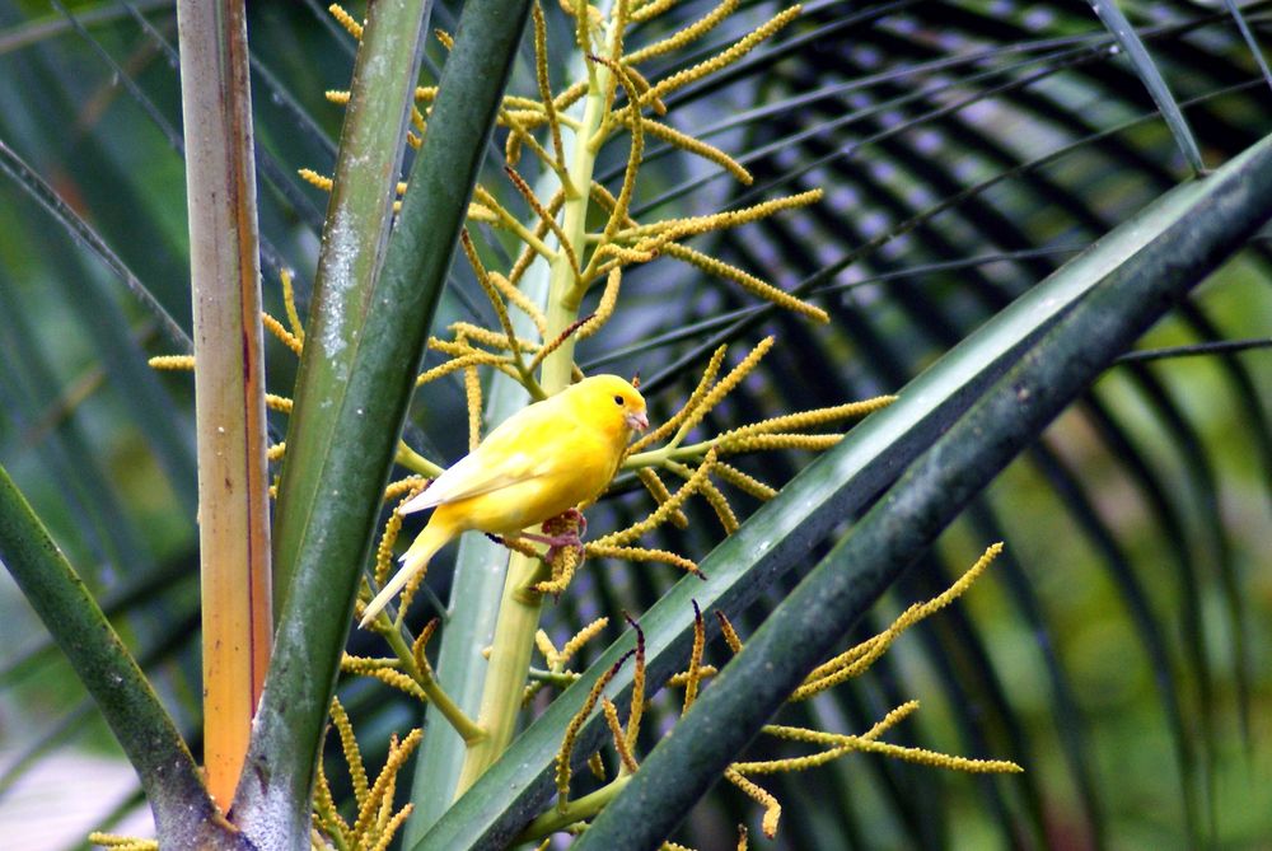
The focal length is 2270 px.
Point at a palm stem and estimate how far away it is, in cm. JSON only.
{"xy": [552, 382], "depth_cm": 83.5}
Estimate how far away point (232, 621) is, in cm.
68.4
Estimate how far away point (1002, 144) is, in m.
0.931
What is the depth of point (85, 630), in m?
0.629
